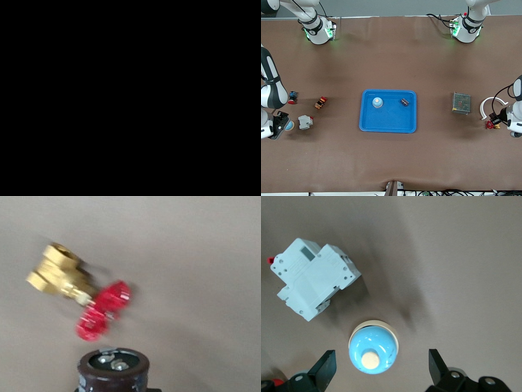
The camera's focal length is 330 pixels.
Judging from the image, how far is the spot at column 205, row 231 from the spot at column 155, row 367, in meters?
about 0.120 m

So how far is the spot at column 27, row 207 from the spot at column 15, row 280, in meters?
about 0.060 m

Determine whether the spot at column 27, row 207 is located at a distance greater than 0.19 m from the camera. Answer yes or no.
yes

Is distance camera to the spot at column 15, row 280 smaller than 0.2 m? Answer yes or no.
no

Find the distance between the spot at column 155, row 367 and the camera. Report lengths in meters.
about 0.282 m

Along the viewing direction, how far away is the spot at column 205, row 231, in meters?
about 0.255 m

